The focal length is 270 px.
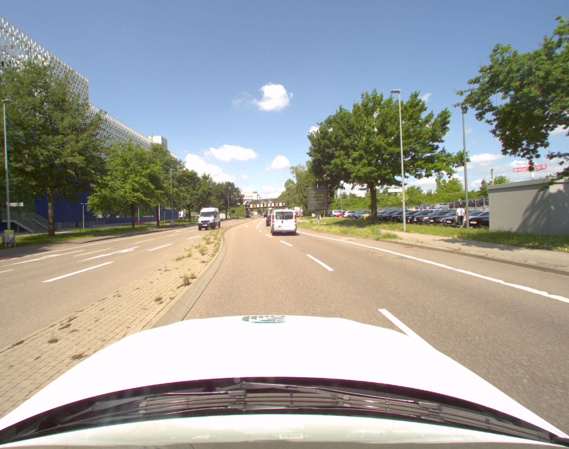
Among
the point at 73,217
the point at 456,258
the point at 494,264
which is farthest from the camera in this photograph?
the point at 73,217

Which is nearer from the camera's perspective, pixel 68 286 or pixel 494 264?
pixel 68 286

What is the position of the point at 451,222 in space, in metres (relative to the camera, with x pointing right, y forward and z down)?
(12.55, 21.77, -0.18)

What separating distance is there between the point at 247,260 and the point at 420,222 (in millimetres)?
22231

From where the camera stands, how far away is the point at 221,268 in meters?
7.65

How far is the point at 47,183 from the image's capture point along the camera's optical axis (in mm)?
22888

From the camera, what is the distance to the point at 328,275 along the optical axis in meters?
6.97

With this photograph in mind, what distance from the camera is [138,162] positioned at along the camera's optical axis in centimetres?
4182

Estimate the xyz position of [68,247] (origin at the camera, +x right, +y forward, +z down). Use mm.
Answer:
(-15389, 17706, 1625)

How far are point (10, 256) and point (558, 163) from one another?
25.8m

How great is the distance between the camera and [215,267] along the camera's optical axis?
748 centimetres

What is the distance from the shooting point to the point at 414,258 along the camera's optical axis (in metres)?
9.47

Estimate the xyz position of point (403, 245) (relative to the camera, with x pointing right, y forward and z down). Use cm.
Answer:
(559, 1355, 98)

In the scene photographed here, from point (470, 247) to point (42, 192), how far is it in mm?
31921

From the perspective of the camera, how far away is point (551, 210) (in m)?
13.8

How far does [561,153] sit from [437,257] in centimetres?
575

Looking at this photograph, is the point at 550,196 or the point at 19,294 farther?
the point at 550,196

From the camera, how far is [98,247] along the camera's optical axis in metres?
16.3

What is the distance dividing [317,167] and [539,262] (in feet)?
75.7

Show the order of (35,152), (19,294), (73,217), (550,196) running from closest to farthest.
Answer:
(19,294) → (550,196) → (35,152) → (73,217)

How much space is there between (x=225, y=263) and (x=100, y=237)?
23.7 meters

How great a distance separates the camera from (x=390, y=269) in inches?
303

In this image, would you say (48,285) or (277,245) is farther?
(277,245)
